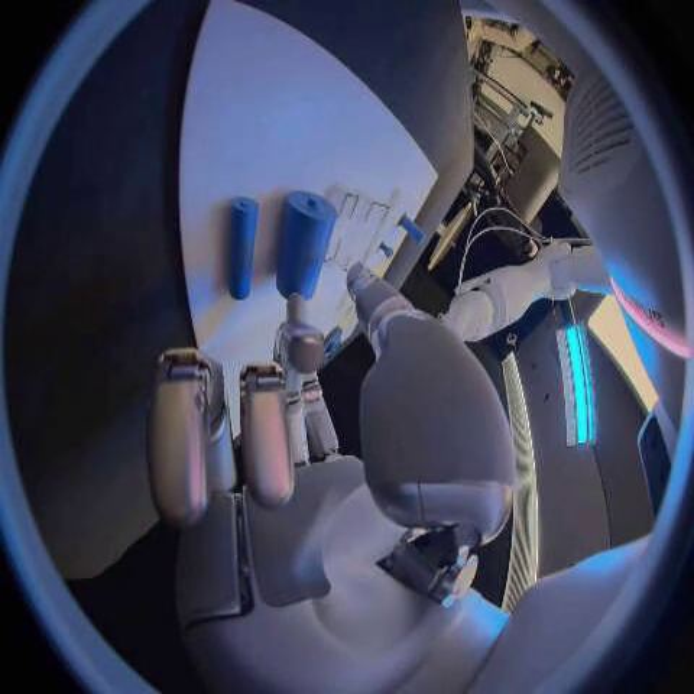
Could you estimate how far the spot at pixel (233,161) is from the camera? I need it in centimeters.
7.0
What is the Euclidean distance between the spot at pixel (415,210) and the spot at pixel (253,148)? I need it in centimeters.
32.9
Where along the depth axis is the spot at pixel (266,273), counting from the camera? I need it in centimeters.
14.3
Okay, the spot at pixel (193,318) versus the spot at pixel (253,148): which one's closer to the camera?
spot at pixel (253,148)
